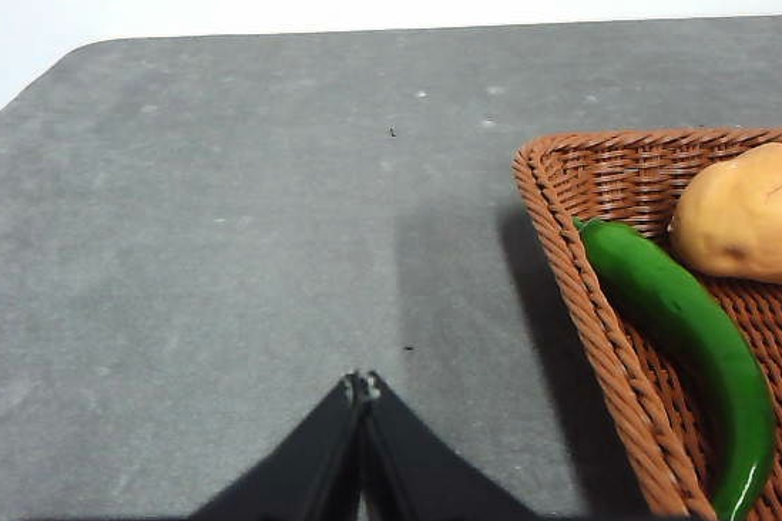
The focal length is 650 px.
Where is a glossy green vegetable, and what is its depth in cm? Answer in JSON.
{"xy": [658, 296], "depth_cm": 27.1}
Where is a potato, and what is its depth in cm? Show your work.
Position in the image: (738, 225)
Edges: (737, 157), (737, 276)
Apparent span = 276 - 157 = 119 px
True span ≈ 5.5 cm
Distance from the camera = focal length · true span / apparent span = 650 · 5.5 / 119 = 30.0 cm
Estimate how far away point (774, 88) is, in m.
0.55
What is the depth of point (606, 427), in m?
0.26
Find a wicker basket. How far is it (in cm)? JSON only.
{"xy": [614, 175], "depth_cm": 34.2}
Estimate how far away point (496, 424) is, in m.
0.27
